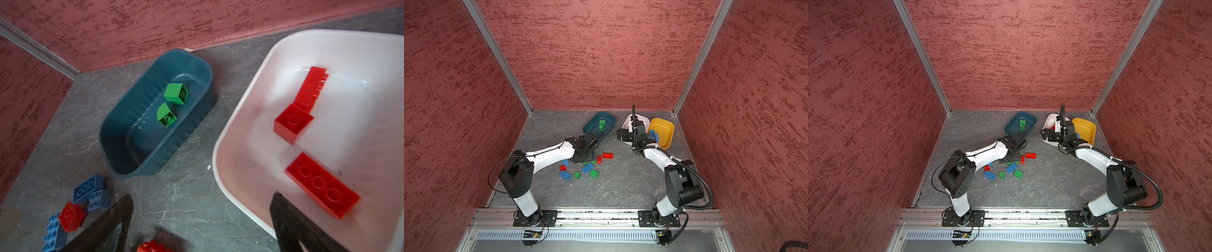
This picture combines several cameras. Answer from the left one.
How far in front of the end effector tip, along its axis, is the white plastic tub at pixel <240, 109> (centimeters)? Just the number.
12.0
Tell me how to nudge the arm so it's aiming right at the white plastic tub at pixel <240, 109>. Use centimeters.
5.8 to the right, 1.4 up
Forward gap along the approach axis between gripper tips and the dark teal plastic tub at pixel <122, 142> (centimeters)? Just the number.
21.0
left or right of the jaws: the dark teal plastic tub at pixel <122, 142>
left
